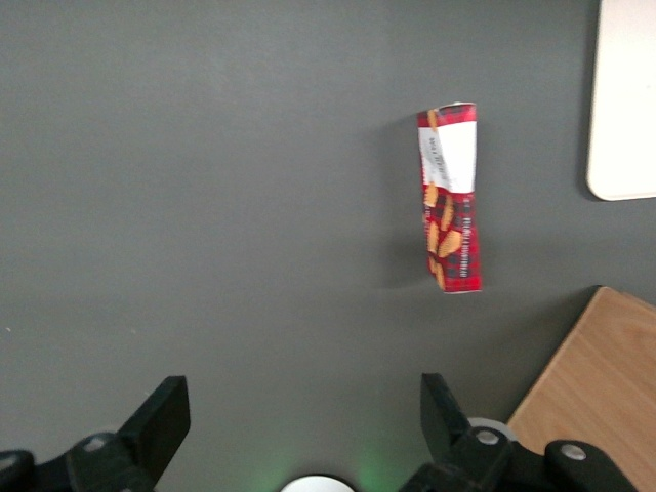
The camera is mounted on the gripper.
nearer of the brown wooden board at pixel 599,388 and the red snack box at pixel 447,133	The red snack box
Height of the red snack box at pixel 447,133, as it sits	108 mm
